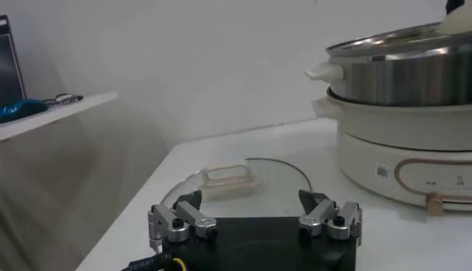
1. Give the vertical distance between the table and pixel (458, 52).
0.204 m
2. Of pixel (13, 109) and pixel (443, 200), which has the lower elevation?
pixel (443, 200)
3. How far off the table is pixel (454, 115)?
0.139 m
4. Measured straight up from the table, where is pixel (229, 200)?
0.000 m
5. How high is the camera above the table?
0.252 m
